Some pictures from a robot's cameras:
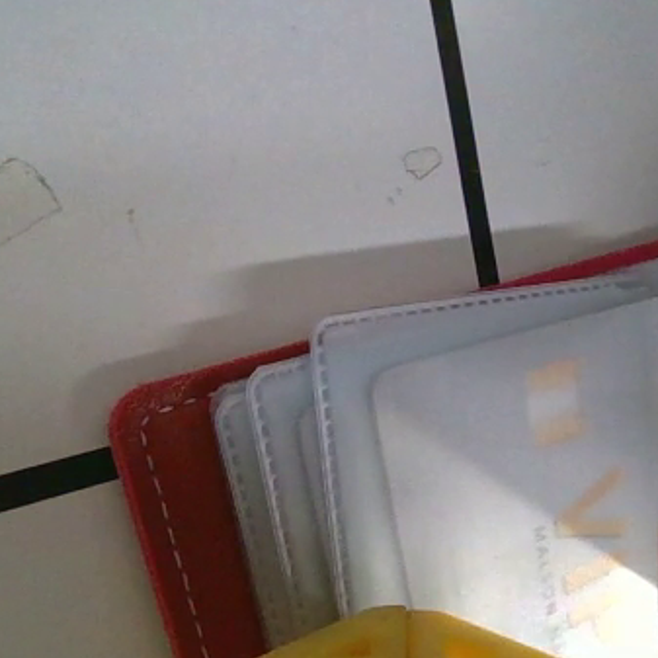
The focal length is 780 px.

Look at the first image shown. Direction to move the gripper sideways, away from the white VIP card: left.
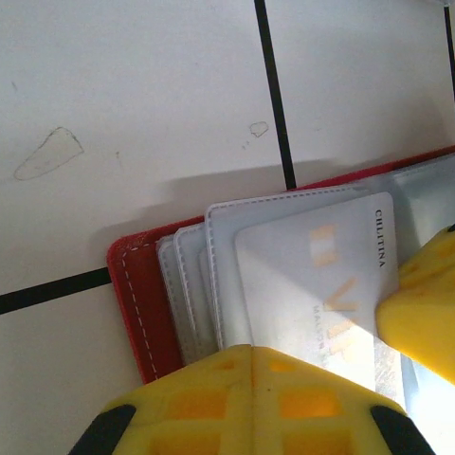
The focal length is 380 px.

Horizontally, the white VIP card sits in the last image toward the right.
